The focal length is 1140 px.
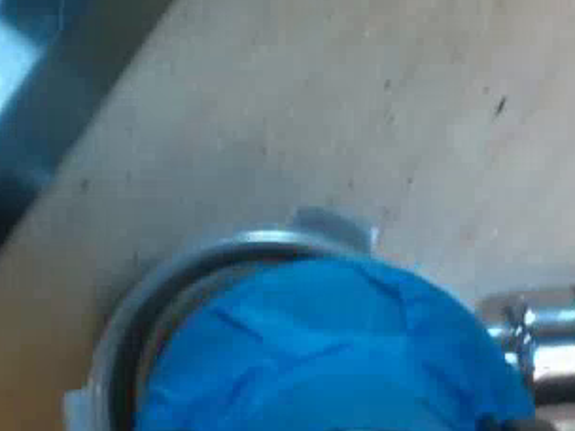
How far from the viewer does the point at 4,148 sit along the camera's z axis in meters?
0.19

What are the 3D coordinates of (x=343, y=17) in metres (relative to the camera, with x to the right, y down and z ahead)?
(0.012, -0.042, 0.244)

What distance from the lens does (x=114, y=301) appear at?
230 mm

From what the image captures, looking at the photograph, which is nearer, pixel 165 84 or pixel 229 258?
pixel 229 258

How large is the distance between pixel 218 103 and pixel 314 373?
12.9 cm

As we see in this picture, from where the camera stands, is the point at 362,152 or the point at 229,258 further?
the point at 362,152

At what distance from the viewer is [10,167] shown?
0.19 meters

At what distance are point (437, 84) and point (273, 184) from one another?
0.04 metres

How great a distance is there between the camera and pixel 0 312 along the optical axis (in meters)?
0.23

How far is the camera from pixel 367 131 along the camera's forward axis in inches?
9.45

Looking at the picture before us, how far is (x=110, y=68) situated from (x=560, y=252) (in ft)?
0.33

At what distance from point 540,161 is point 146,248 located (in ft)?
0.28

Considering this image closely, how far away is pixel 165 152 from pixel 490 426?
13.3 cm

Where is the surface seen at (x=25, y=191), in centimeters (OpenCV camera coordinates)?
(-4.6, -0.4, 20.3)

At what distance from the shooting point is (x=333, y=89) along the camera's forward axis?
241 millimetres

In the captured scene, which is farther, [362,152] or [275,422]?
[362,152]

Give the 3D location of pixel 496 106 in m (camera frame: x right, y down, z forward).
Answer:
(0.044, -0.023, 0.243)

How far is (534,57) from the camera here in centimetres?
24.5

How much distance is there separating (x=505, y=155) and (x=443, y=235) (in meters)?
0.02

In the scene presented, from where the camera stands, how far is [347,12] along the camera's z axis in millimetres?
244

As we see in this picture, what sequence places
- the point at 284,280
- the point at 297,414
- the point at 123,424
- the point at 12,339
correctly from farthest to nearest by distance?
1. the point at 12,339
2. the point at 123,424
3. the point at 284,280
4. the point at 297,414

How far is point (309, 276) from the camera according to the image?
141mm

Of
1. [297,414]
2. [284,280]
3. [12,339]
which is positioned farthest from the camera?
[12,339]
